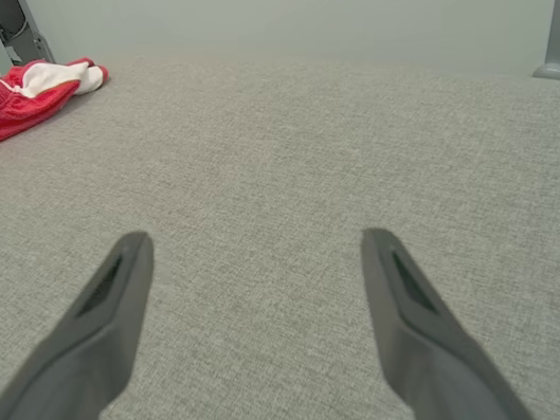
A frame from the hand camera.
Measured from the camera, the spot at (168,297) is 24.4 cm away.
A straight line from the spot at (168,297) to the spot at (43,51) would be 107.4 cm long.
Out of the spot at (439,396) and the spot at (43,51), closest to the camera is the spot at (439,396).
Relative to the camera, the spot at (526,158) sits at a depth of 28.3 cm.
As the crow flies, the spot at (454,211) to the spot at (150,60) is 35.7 cm.
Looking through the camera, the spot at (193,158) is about 33.2 cm away.
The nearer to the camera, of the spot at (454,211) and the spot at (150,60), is the spot at (454,211).
